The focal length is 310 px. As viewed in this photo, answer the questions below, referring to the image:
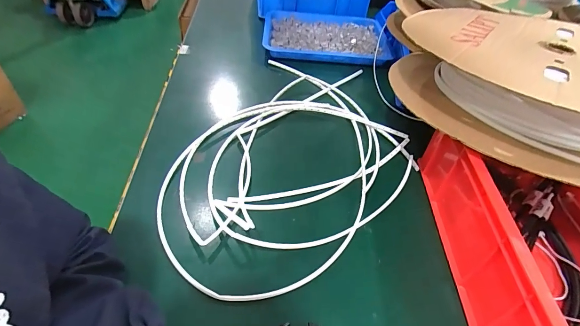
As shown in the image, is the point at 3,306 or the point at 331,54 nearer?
the point at 3,306

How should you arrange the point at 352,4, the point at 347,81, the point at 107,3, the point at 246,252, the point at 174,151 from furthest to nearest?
the point at 107,3 → the point at 352,4 → the point at 347,81 → the point at 174,151 → the point at 246,252

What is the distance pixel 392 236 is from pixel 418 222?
5.3cm

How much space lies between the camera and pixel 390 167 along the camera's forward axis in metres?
0.534

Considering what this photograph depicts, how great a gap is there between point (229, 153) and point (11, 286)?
35.2cm

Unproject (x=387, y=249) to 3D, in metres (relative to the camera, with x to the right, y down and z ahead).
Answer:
(0.135, 0.120, 0.432)

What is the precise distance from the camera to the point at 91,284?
28.3 centimetres

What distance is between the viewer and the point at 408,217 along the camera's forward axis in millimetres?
471

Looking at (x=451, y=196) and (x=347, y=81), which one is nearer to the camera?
(x=451, y=196)

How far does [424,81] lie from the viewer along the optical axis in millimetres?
508

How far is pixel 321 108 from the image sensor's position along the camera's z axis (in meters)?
0.613

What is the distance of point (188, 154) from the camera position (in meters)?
0.495

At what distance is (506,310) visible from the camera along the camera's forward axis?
0.306 meters

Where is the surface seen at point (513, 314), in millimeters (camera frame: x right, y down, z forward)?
(212, 144, 296)

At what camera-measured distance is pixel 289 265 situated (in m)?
0.394

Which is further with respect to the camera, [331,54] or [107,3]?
[107,3]

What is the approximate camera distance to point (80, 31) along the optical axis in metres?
2.326

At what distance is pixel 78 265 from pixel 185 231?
0.418ft

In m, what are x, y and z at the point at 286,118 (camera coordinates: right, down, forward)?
(-0.007, -0.086, 0.602)

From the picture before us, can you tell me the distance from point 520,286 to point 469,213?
123 mm

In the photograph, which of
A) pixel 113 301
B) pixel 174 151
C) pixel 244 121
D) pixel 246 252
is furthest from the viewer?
pixel 174 151

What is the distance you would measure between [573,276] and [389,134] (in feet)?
1.056

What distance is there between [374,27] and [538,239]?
0.707 m
